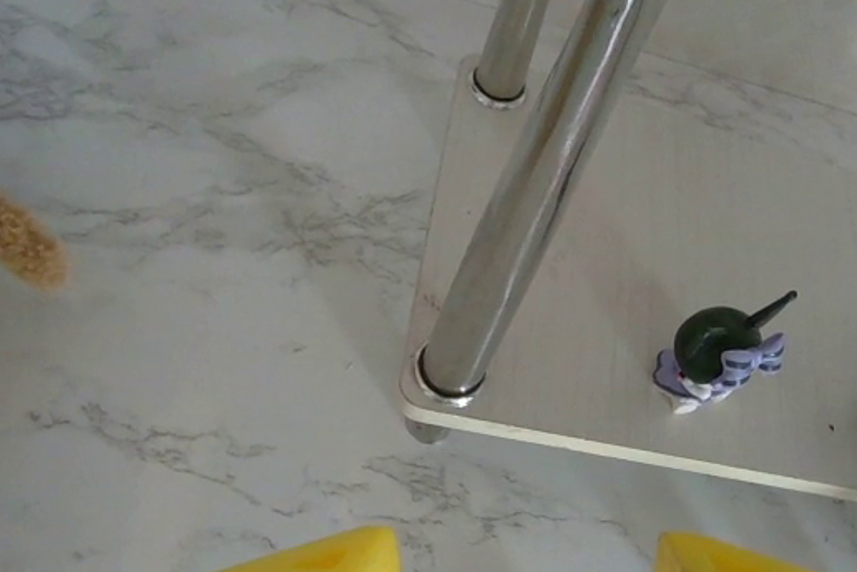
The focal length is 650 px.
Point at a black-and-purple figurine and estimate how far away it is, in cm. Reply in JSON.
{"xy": [719, 346], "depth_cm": 24.5}
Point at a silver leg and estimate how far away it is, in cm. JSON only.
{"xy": [514, 235], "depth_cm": 16.1}
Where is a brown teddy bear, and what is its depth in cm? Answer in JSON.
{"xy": [25, 248], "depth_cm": 25.3}
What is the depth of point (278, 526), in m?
0.281
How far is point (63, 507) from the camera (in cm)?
26.1
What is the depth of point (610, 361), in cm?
28.5
